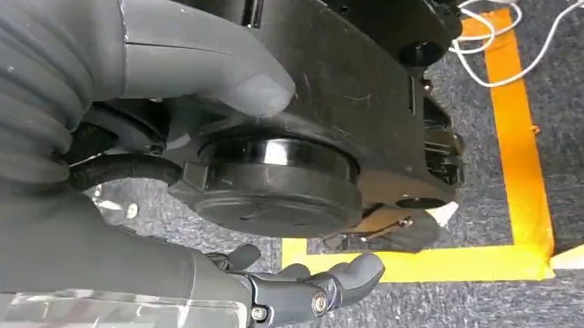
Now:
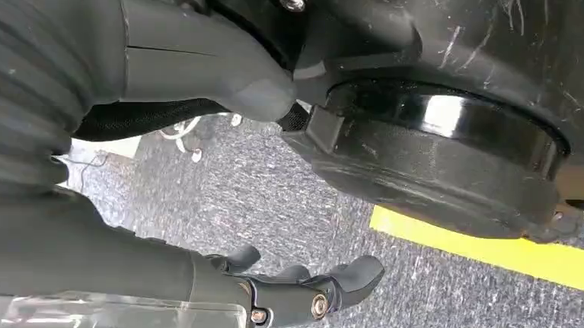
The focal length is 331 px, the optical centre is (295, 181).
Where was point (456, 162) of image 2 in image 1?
[281, 177]
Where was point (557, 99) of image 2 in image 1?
[330, 131]
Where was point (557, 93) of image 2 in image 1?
[329, 128]
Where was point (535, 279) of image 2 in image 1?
[422, 284]
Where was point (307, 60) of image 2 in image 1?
[175, 135]
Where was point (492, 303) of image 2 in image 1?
[398, 316]
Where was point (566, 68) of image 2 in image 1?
[330, 114]
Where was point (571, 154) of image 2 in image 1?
[359, 163]
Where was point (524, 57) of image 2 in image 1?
[303, 110]
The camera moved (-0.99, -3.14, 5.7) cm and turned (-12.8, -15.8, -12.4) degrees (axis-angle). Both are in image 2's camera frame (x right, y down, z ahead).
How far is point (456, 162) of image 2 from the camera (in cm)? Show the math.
Match in image 1: (281, 177)
Lens distortion: small
Without the rotation = (281, 177) rotated by (12.8, 15.8, 12.4) degrees = (384, 108)
Disparity in x = 384 - 456 = -72 px
Pixels from centre = 384 - 295 = 89 px
Depth = (focal length * move right - pixels from centre * move ahead) / disparity = (331 * (-0.99) - 89 * 5.7) / (-72) = (-327.69 - 507.3) / (-72) = -834.99 / (-72) = 11.6 cm
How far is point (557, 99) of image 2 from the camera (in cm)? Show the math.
Match in image 1: (330, 131)
Lens distortion: small
Without the rotation = (330, 131) rotated by (12.8, 15.8, 12.4) degrees = (453, 65)
Disparity in x = 453 - 557 = -104 px
Pixels from centre = 453 - 295 = 158 px
Depth = (focal length * move right - pixels from centre * move ahead) / disparity = (331 * (-0.99) - 158 * 5.7) / (-104) = (-327.69 - 900.6) / (-104) = -1228.29 / (-104) = 11.8 cm
